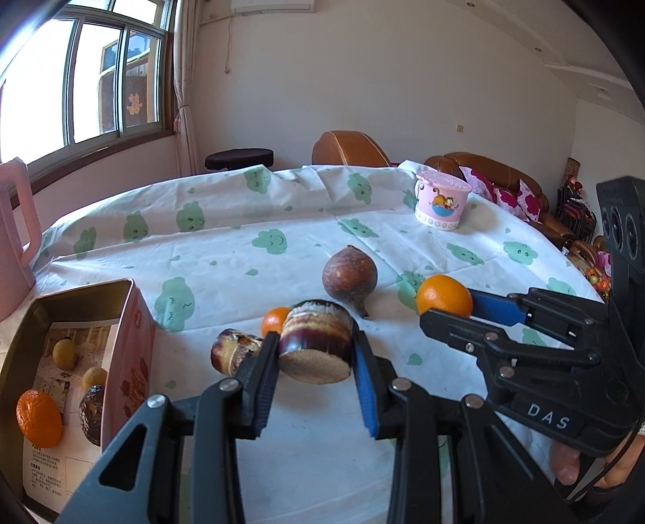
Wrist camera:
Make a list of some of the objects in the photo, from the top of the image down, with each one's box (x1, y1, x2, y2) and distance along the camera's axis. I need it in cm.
- brown leather sofa: [312, 131, 393, 168]; 134.7 cm
- black round stool: [205, 148, 274, 170]; 171.6 cm
- pink patterned pillow: [460, 166, 496, 203]; 176.2 cm
- pink plastic bucket: [415, 170, 472, 231]; 34.9 cm
- pink patterned pillow: [493, 187, 529, 222]; 181.8 cm
- brown round root vegetable: [322, 245, 378, 318]; 19.9 cm
- brown round root vegetable: [278, 299, 353, 384]; 9.7 cm
- brown round root vegetable: [211, 328, 263, 376]; 14.2 cm

